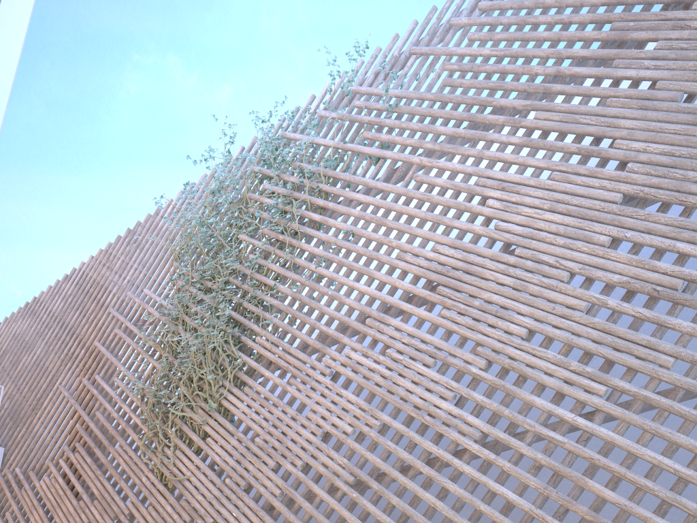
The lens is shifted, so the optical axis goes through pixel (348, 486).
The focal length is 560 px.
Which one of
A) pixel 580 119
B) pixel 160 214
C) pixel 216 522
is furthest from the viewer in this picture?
pixel 160 214

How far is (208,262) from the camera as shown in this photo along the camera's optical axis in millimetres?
3254

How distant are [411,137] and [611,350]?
64.5 inches

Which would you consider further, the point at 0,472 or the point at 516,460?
the point at 0,472

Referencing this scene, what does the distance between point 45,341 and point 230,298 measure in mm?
2129

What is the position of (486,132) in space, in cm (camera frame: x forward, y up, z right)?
(236, 149, 58)

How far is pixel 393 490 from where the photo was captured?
372cm

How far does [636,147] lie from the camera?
1.95 m

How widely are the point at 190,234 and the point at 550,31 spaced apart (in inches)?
81.4

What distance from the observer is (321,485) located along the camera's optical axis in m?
4.17

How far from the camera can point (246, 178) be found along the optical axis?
3155 millimetres

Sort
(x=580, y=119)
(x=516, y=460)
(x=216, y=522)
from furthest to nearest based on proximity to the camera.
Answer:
(x=216, y=522) → (x=580, y=119) → (x=516, y=460)

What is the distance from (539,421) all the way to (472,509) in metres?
1.44

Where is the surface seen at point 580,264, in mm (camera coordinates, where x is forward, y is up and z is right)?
(1937, 768, 804)

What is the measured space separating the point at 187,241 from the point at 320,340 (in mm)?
1451

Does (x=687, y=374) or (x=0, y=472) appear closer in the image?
(x=687, y=374)

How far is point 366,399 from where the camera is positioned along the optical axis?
237 cm

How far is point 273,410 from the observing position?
2.57 m

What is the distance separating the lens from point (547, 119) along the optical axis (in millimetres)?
2205

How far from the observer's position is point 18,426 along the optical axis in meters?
4.13

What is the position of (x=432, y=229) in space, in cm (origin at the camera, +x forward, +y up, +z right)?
(245, 112, 37)

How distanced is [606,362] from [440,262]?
83cm
